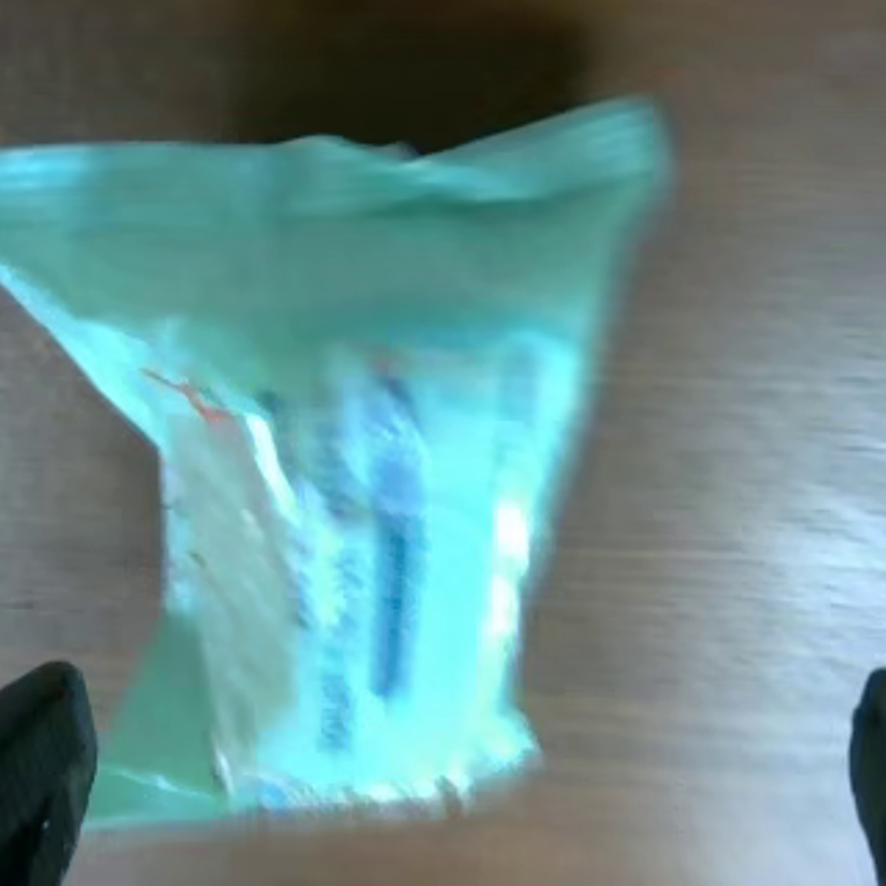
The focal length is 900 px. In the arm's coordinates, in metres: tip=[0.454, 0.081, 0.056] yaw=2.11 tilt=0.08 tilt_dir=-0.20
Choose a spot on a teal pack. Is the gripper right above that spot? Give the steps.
Teal pack: pixel (325, 300)
Spot straight below the gripper: (491, 411)
Error right in the picture ≈ -0.018 m
Error up in the picture ≈ 0.035 m
Picture right, in the arm's axes = (cos(yaw), sin(yaw)) = (cos(2.11), sin(2.11)) = (-0.513, 0.858)
Picture up, in the arm's axes = (-sin(yaw), cos(yaw)) = (-0.858, -0.513)
Move = error right × picture right + error up × picture up = -0.018 × (-0.513, 0.858) + 0.035 × (-0.858, -0.513) = (-0.021, -0.033) m
Target = tip + move = (0.454, 0.081) + (-0.021, -0.033) = (0.433, 0.048) m
Distance to move = √((-0.021)² + (-0.033)²) = 0.039 m
Lined up (within 0.02 m)? 0.039 ≥ 0.02, so no
